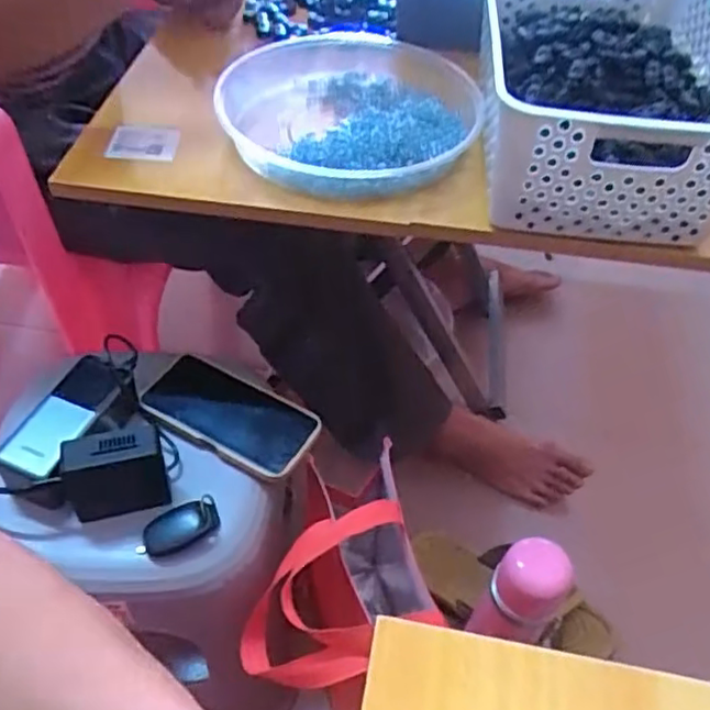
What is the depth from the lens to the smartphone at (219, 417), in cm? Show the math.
Edge pixels: (159, 377), (303, 456)
Physical size across the view ~ 15.5 cm
Size in pixels = sqrt((303 - 159)**2 + (456 - 377)**2) = 164 px
Focal length ~ 700 px
Depth = focal length * physical size / size in pixels = 700 * 15.5 / 164 = 66.2 cm
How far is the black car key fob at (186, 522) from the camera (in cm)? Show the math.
Edge pixels: (143, 545), (217, 508)
Physical size across the view ~ 6.9 cm
Size in pixels = sqrt((217 - 143)**2 + (545 - 508)**2) = 83 px
Depth = focal length * physical size / size in pixels = 700 * 6.9 / 83 = 58.2 cm
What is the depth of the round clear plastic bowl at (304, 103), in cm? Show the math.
Edge pixels: (213, 110), (484, 110)
Physical size across the view ~ 24.8 cm
Size in pixels = 484 - 213 = 271 px
Depth = focal length * physical size / size in pixels = 700 * 24.8 / 271 = 64.1 cm
